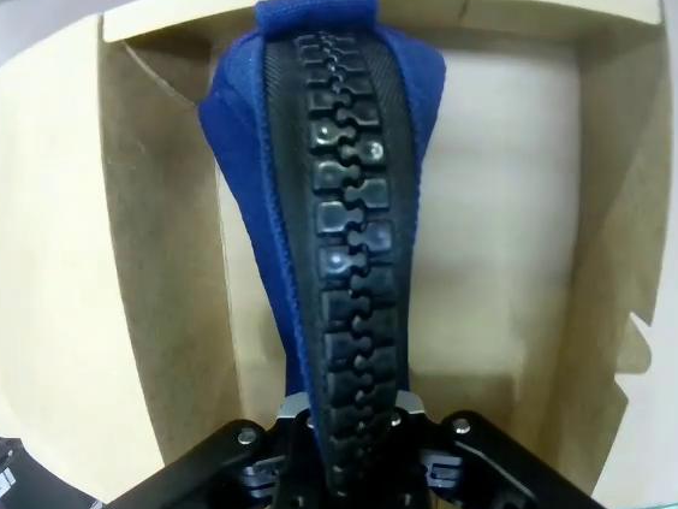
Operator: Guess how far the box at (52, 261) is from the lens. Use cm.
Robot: 15.1 cm
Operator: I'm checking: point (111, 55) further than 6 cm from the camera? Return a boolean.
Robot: true
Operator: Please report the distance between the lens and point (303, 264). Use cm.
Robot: 7.9 cm
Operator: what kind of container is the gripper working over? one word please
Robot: box
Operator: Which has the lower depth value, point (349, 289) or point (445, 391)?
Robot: point (349, 289)
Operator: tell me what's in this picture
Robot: a black gripper is holding a blue fabric item with a chunky black zipper over an open cardboard box.
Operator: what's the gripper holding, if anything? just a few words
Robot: blue fabric item with black zipper
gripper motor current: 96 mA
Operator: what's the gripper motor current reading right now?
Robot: the gripper motor current is 96 mA.
